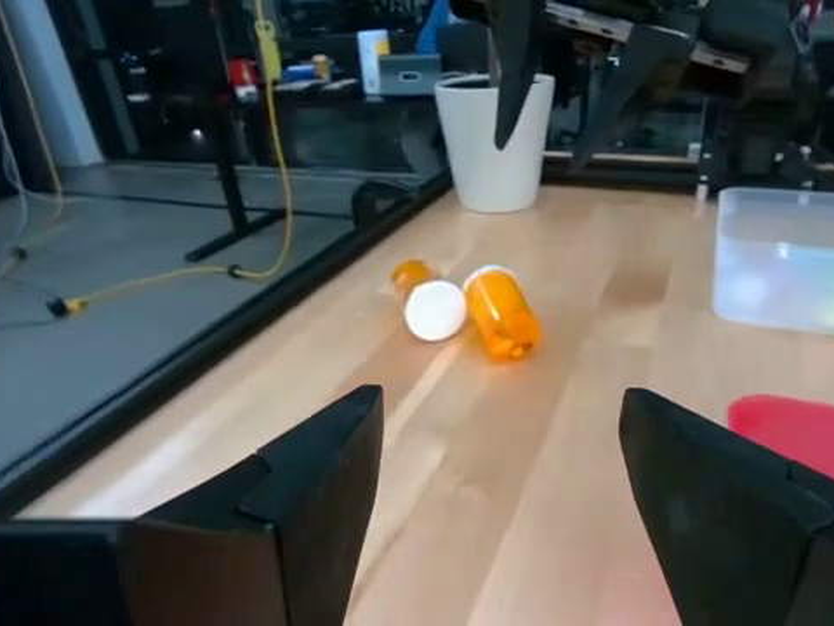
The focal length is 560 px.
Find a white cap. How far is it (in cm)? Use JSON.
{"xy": [436, 301], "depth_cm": 40.7}
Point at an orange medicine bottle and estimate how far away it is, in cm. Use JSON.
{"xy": [503, 315], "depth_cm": 39.1}
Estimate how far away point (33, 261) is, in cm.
268.0
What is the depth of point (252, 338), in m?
0.435
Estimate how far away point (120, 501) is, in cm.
29.4
